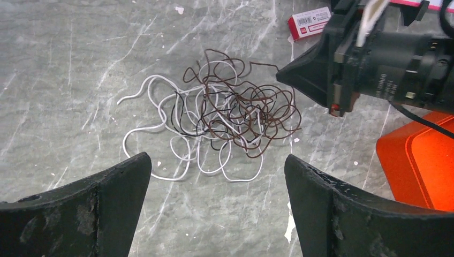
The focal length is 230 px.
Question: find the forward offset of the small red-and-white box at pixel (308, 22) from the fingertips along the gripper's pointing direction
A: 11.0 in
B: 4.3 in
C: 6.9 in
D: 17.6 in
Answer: A: 11.0 in

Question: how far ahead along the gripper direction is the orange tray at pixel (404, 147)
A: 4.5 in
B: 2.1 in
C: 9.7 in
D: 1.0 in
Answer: A: 4.5 in

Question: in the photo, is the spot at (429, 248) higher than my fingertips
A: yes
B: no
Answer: B: no

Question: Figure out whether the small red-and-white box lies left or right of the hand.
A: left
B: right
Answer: B: right

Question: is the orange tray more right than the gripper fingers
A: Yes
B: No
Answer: A: Yes

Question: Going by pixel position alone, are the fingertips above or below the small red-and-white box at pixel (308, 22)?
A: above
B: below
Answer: B: below

